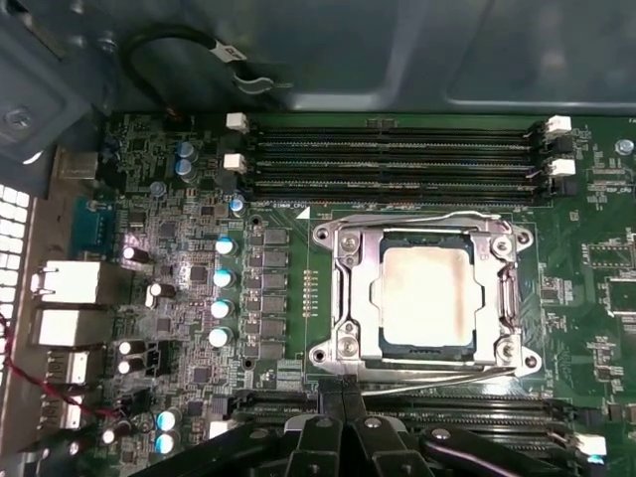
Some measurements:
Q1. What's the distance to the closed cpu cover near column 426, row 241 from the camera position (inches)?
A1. 7.2

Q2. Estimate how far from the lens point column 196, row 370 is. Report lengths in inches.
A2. 7.0

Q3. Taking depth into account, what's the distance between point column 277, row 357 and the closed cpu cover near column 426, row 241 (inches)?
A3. 3.3

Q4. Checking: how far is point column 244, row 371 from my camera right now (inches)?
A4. 7.0

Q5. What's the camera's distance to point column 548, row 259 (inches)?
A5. 7.2

